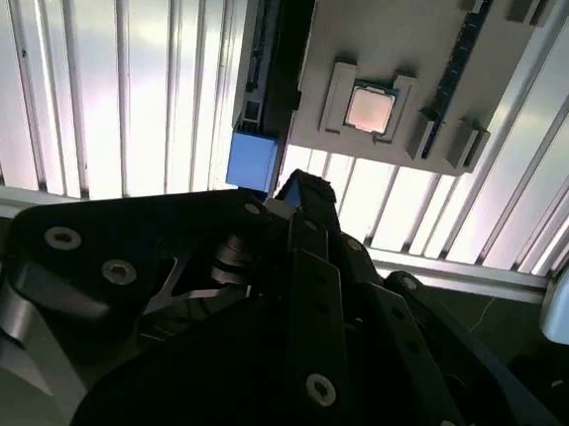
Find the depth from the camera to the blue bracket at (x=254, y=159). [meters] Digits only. 0.180
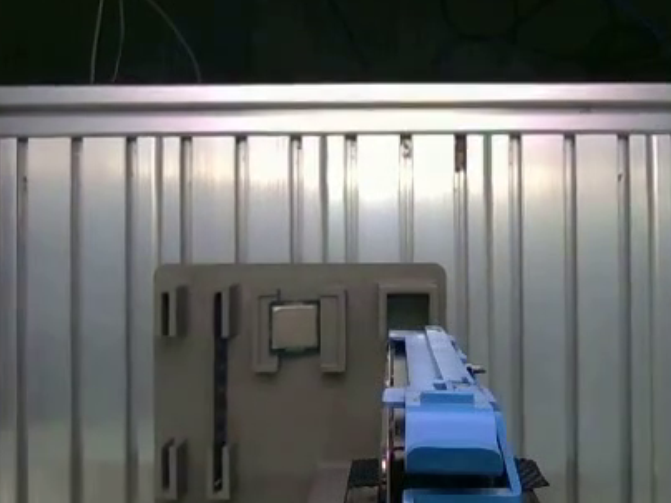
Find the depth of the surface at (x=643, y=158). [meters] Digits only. 0.465
